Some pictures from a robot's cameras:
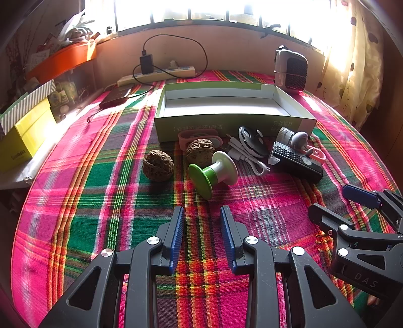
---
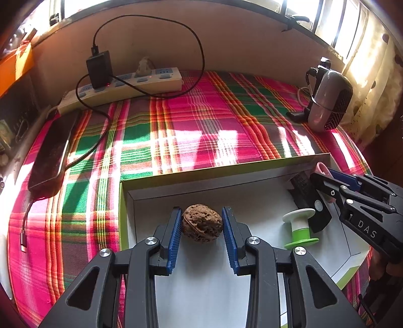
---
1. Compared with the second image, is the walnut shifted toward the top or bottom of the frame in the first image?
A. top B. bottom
A
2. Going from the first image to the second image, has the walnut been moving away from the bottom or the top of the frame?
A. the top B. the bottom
A
